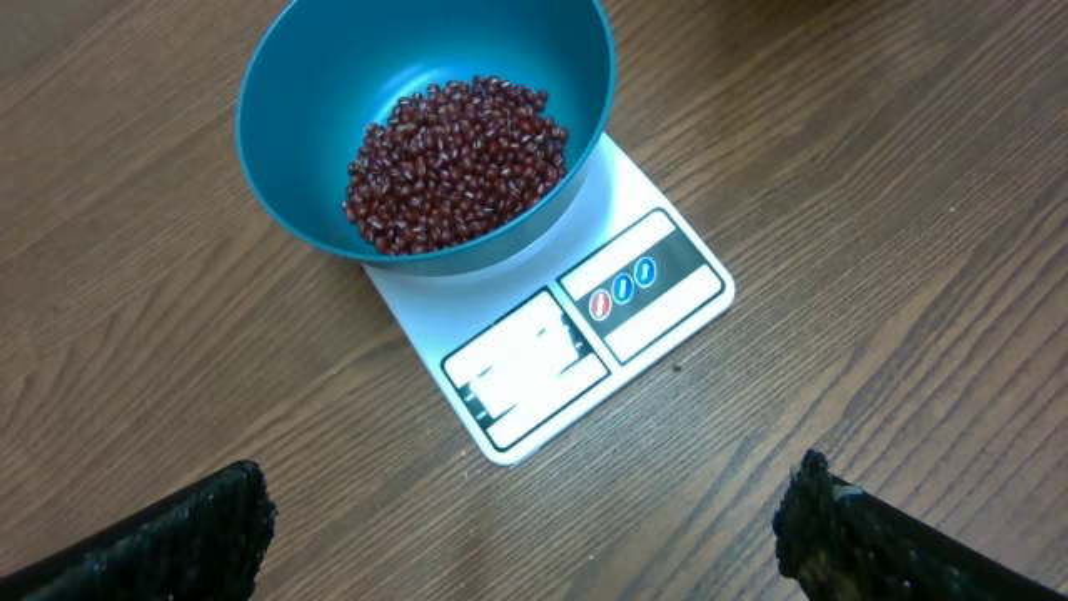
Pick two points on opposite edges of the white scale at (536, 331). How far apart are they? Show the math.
True span ≈ 15.2 cm
Edge pixels: (431, 372), (678, 212)
Apparent span = √((678 − 431)² + (372 − 212)²) = 294 px
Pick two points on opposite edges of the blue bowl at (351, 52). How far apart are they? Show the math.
True span ≈ 15.9 cm
Edge pixels: (237, 137), (598, 137)
Apparent span = 598 − 237 = 361 px
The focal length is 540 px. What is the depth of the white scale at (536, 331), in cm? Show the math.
Depth = focal length × true span ÷ apparent span = 540 × 15.2 ÷ 294 = 27.9 cm
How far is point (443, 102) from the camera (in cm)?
28.8
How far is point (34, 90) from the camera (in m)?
0.41
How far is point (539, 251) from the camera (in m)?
0.28
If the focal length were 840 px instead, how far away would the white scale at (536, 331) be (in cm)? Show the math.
Depth = focal length × true span ÷ apparent span = 840 × 15.2 ÷ 294 = 43.4 cm
